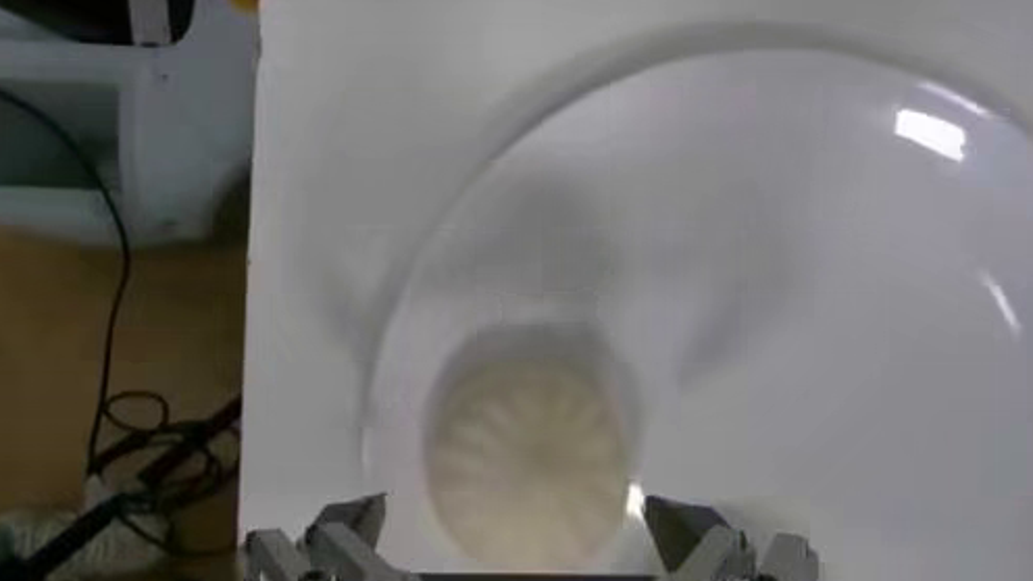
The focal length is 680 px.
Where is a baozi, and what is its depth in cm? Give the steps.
Pixel: (530, 442)
Edge pixels: (427, 462), (627, 462)
Apparent size = 627 − 427 = 200 px
Actual size ≈ 7.4 cm
Distance from the camera = focal length × actual size ÷ apparent size = 680 × 7.4 ÷ 200 = 25.2 cm
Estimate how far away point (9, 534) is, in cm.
99.1
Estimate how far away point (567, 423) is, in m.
0.247
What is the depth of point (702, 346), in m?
0.285
